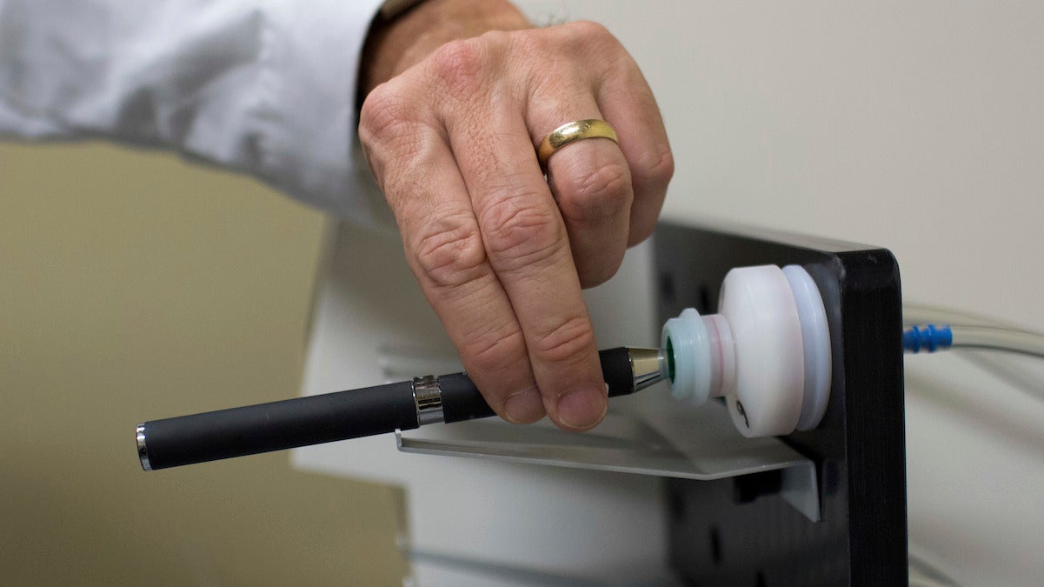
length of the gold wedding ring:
21 mm
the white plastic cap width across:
44 mm
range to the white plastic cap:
285 mm
